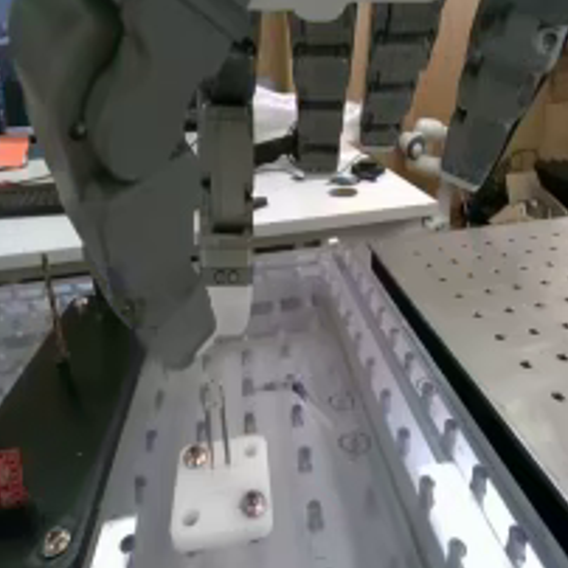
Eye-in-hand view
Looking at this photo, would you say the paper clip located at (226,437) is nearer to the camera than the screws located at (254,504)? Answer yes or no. no
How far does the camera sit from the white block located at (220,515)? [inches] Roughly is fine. 6 in
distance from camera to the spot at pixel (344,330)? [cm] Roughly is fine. 26 cm
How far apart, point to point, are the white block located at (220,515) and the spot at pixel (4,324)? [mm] 245 mm
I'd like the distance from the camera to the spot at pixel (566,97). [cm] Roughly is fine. 246 cm
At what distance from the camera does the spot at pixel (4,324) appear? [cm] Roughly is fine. 30 cm
